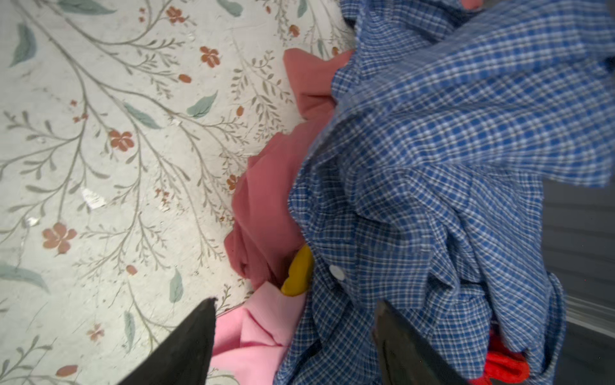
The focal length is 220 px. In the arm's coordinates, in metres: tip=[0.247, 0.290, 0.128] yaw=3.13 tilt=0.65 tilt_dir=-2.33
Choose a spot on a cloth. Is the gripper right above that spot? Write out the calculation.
Cloth: at (263, 241)
Spot straight below the gripper: (239, 250)
Gap right in the image ≈ 0.014 m
Gap up in the image ≈ 0.010 m
Image right, in the arm's axes = (cos(yaw), sin(yaw)) = (cos(3.13), sin(3.13)) = (-1.000, 0.012)
Image up, in the arm's axes = (-sin(yaw), cos(yaw)) = (-0.012, -1.000)
Move = gap right × image right + gap up × image up = 0.014 × (-1.000, 0.012) + 0.010 × (-0.012, -1.000) = (-0.014, -0.010) m
New position = tip + move = (0.247, 0.290) + (-0.014, -0.010) = (0.233, 0.280) m
Distance to move = √((-0.014)² + (-0.010)²) = 0.017 m
Lined up (within 0.02 m)? 0.017 < 0.02, so yes
